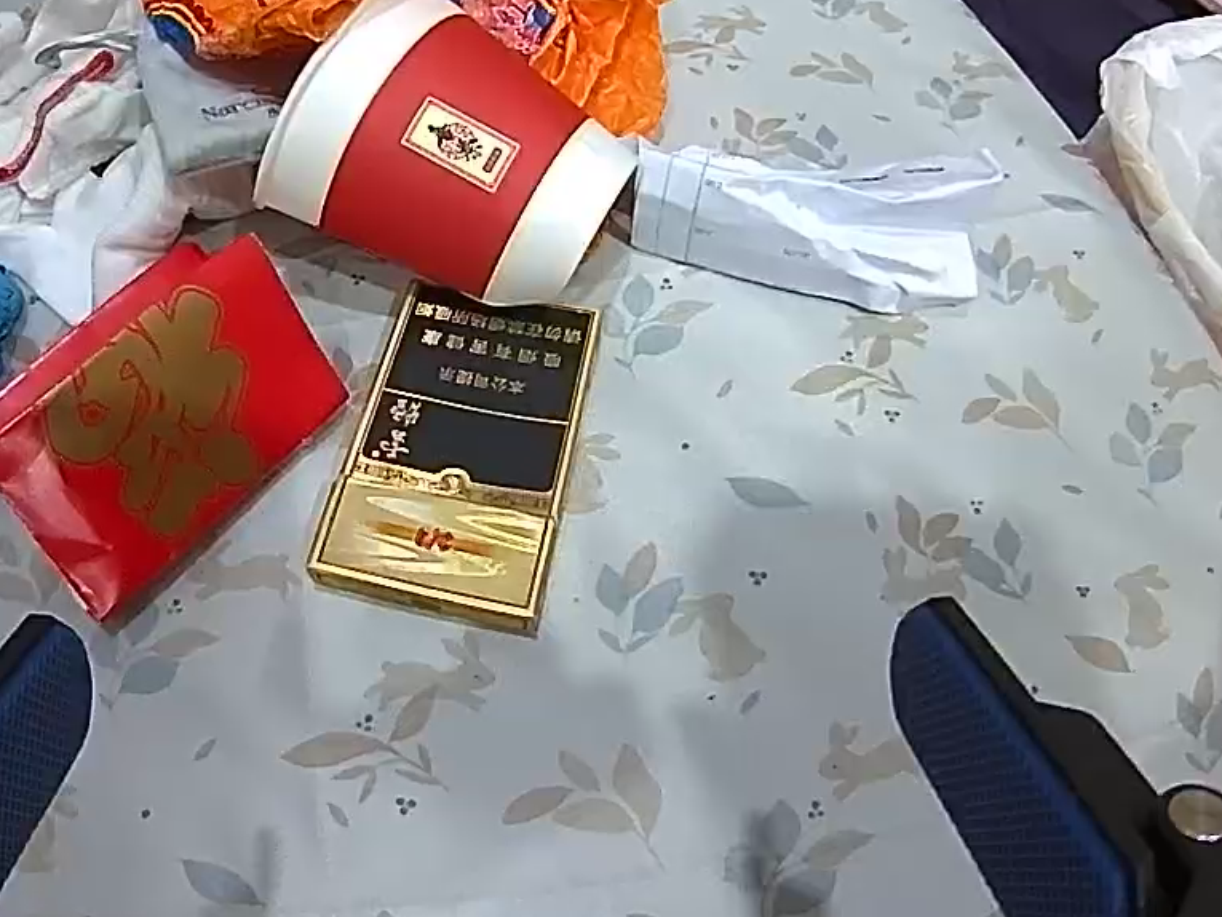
Prompt: If you scatter-plot the objects' pixel coordinates on matplotlib's default y-up axes without inverting them, which of the red packet located at (173, 401) or the red cup located at (420, 141) is plotted lower?
A) the red packet
B) the red cup
Response: B

Prompt: If you slide a sheet of paper up over the printed photo from its bottom edge, which of the red cup located at (420, 141) or the red packet located at (173, 401) gets hidden first?
A) the red packet
B) the red cup
Response: A

Prompt: The red cup located at (420, 141) is not as close as the red packet located at (173, 401) to which side edge of the photo, left or right?
A) left
B) right
Response: A

Prompt: Going straight to the red packet located at (173, 401) from the red cup located at (420, 141), does the wrist move toward the image's left or right side?
A) left
B) right
Response: A

